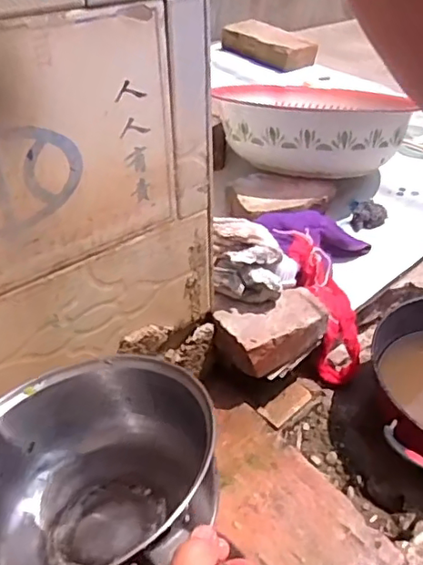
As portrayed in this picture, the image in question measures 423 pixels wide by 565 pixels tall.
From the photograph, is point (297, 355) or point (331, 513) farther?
point (297, 355)

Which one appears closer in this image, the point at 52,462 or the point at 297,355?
the point at 52,462

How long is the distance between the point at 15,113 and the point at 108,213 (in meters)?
0.124

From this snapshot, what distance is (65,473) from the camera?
0.486 m

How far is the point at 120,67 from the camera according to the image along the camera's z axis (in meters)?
0.453

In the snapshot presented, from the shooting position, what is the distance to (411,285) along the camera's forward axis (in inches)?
31.82

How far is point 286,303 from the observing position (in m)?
0.723

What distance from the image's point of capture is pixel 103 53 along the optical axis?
437 millimetres

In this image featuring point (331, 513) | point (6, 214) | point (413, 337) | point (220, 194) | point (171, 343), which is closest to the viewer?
point (6, 214)

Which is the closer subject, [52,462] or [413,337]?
[52,462]

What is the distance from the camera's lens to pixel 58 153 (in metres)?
0.472

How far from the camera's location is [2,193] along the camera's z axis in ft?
1.487

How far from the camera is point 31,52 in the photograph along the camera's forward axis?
412 mm

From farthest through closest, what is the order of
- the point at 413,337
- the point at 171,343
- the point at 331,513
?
1. the point at 413,337
2. the point at 171,343
3. the point at 331,513

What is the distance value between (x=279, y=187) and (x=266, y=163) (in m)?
0.043

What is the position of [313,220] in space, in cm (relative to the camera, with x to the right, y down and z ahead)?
(14.4, -8.6, 79.7)

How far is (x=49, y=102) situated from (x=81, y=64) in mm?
38

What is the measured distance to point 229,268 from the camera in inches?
28.38

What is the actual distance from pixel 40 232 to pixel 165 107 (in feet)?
0.484

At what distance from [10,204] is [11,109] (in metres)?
0.071

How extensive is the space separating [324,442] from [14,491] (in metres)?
0.392

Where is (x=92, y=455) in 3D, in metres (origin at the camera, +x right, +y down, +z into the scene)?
(-0.096, 0.142, 0.490)

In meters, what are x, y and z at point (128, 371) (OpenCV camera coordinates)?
(-0.063, 0.069, 0.462)
